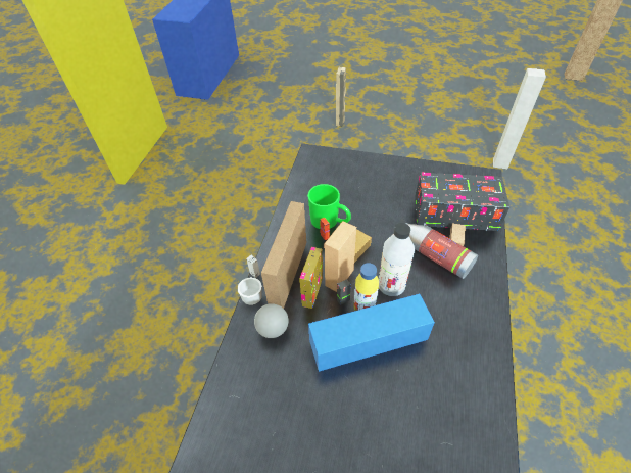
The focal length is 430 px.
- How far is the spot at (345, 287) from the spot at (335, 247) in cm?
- About 9.5 cm.
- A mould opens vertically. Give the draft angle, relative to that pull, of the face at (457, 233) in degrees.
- About 89 deg.
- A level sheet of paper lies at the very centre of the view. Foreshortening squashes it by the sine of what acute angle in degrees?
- About 50 deg.
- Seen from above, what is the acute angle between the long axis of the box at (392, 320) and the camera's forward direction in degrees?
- About 76 deg.
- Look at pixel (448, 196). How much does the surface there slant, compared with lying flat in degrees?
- About 0 deg.
